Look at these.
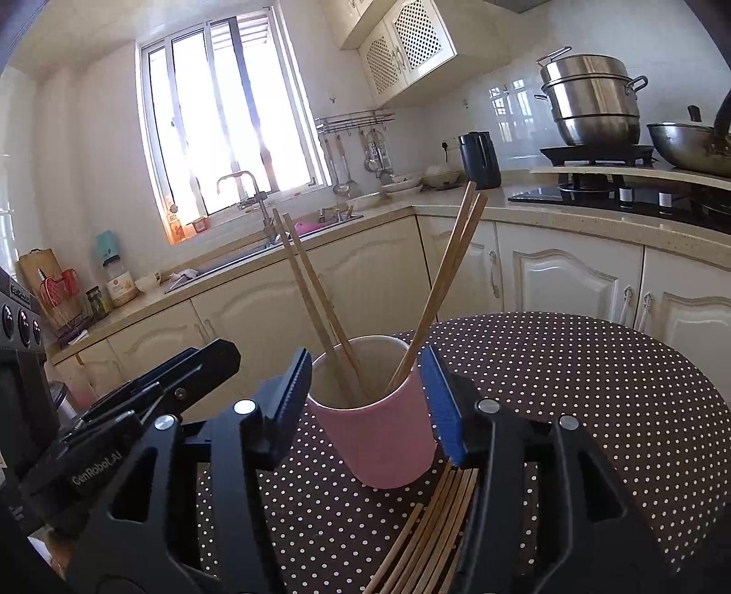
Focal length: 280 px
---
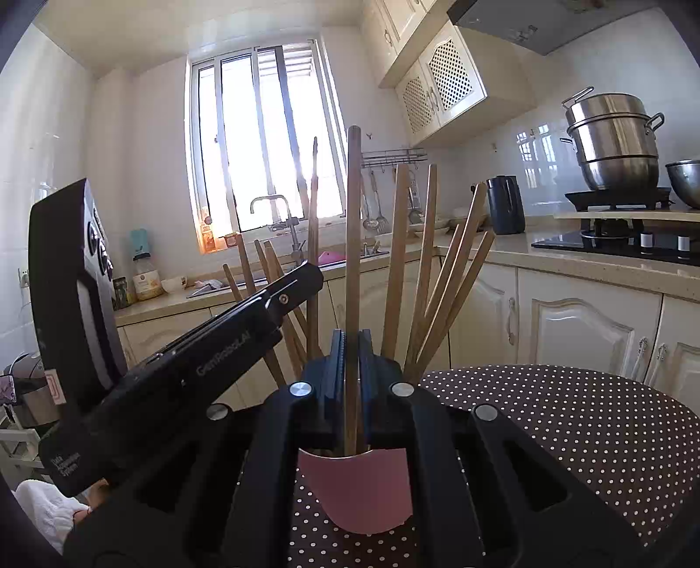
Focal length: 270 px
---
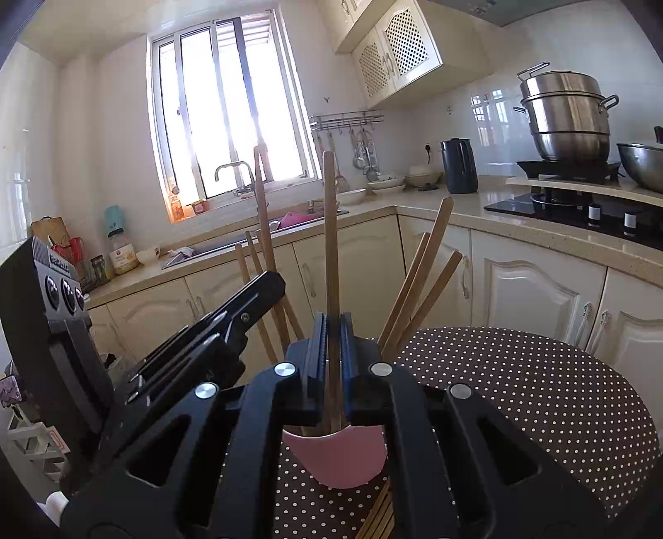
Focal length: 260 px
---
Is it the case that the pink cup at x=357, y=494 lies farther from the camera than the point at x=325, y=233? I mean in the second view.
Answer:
no
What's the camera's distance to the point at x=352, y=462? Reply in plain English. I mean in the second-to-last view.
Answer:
11 centimetres or so.
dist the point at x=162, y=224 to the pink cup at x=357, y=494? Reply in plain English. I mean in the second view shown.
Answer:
About 159 centimetres, straight-line.
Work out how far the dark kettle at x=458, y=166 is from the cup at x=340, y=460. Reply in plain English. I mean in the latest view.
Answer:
I get 103 centimetres.
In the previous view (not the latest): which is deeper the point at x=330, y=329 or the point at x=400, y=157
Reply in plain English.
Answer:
The point at x=400, y=157 is farther.
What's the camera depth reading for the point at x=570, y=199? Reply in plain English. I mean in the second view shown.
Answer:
Roughly 49 centimetres from the viewpoint.
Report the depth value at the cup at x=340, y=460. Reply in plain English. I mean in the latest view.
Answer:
It's 14 centimetres away.
